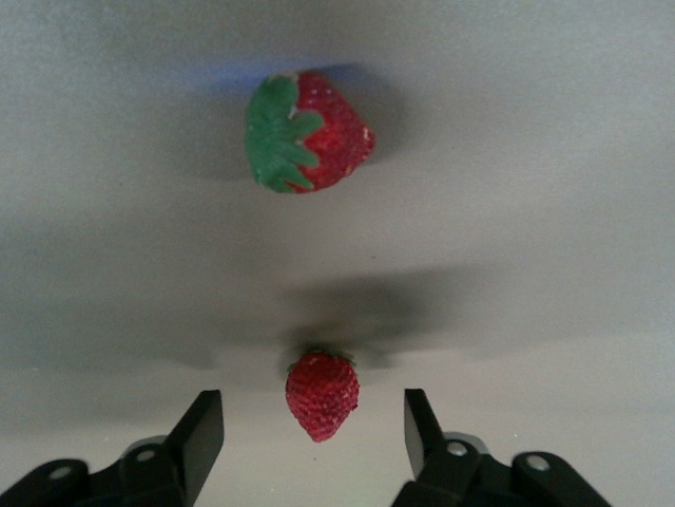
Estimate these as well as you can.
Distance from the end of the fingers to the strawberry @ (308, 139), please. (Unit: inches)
4.3 inches
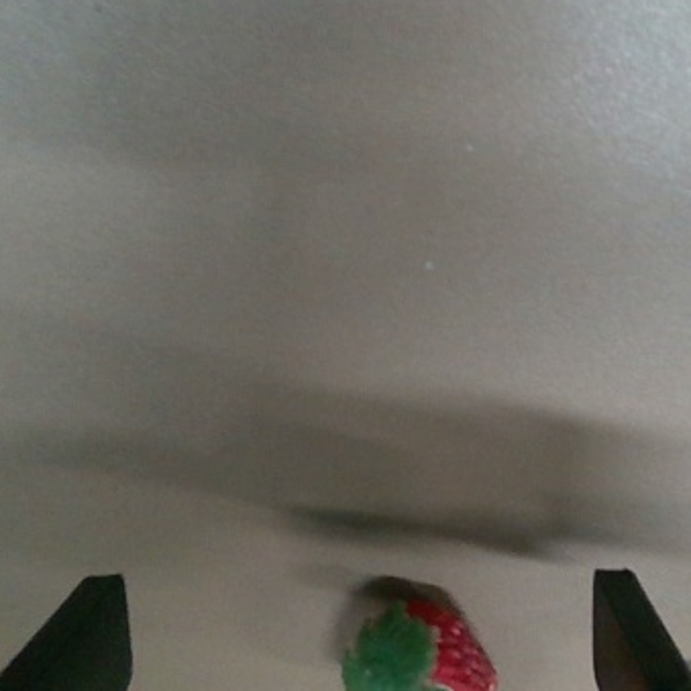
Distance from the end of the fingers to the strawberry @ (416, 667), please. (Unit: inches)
0.8 inches
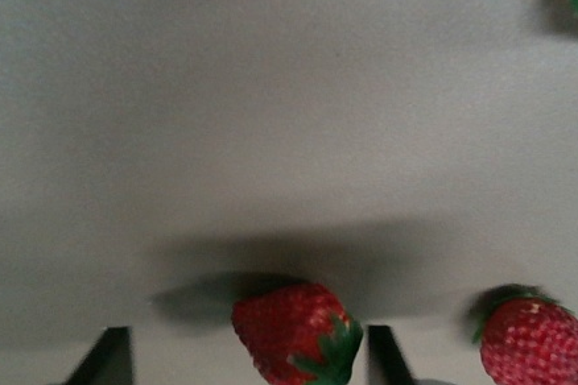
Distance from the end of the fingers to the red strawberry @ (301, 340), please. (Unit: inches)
1.2 inches
